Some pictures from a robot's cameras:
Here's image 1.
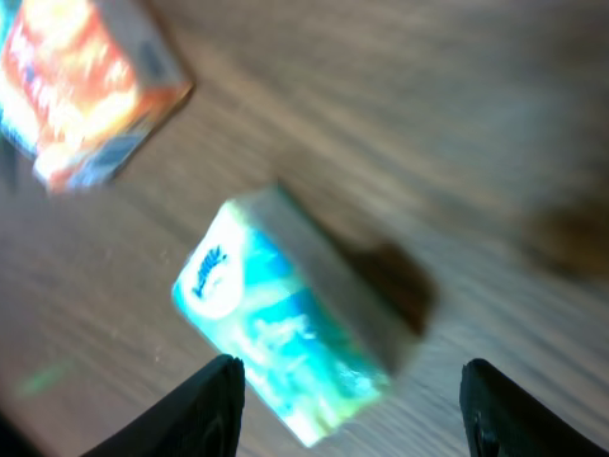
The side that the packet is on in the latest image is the left.
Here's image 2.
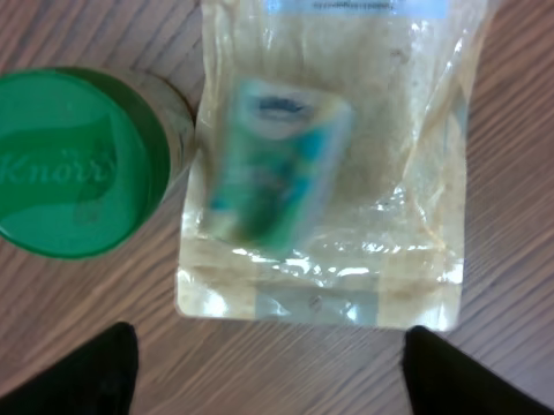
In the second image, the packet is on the right.
